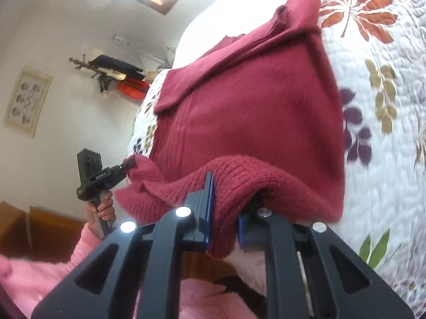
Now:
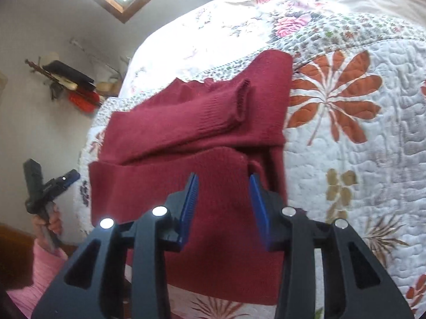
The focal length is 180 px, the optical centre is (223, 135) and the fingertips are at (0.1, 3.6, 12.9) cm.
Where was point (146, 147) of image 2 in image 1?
[205, 70]
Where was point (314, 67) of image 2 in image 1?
out of view
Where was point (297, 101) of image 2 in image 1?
[326, 12]
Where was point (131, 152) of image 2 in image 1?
[190, 82]
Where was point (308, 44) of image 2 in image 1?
out of view
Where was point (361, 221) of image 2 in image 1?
[412, 120]
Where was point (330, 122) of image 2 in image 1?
[357, 27]
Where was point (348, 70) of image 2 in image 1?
out of view
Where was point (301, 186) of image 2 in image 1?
[343, 68]
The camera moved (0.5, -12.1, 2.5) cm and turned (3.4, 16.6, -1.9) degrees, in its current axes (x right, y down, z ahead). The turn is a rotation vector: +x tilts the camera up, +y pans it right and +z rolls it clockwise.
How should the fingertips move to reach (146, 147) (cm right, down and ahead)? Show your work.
Same point in image 1: (205, 70)
Lens distortion: too large to triangulate
Depth by eye ≈ 26.9 cm
Right of the camera ≈ -12.4 cm
Down from the camera ≈ 2.0 cm
From the fingertips = (right, down, depth) - fingertips = (-12.4, 2.0, 26.9) - (0.1, 3.6, 12.9) = (-12.5, -1.6, 14.0) cm
Between the fingers? no
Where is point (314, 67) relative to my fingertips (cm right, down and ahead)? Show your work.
Same point in image 1: out of view, so can't triangulate
Depth by eye ≈ 22.2 cm
Right of the camera ≈ 13.0 cm
Down from the camera ≈ -9.9 cm
From the fingertips = (right, down, depth) - fingertips = (13.0, -9.9, 22.2) - (0.1, 3.6, 12.9) = (12.9, -13.5, 9.3) cm
Between the fingers? no
